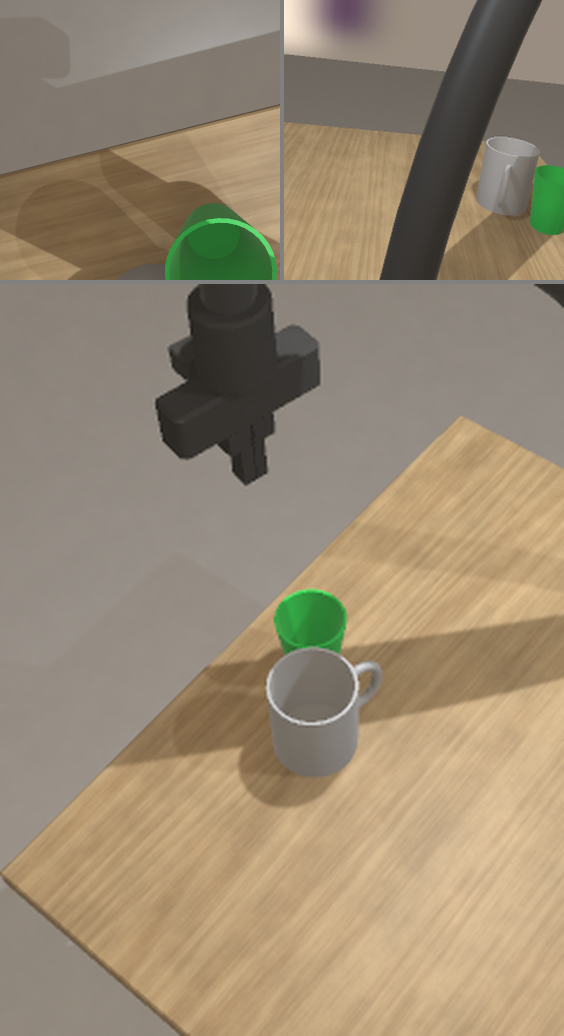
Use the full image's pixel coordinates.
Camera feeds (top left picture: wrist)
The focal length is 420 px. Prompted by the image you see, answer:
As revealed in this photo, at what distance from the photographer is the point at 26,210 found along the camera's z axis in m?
0.373

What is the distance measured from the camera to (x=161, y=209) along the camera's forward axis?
35.9 cm

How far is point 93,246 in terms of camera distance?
368 millimetres

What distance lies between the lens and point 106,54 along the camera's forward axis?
980 millimetres

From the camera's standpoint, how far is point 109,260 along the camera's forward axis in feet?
1.207

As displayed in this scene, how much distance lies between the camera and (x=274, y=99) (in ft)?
3.094

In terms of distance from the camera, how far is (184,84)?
96.5cm

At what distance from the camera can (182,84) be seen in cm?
96.5
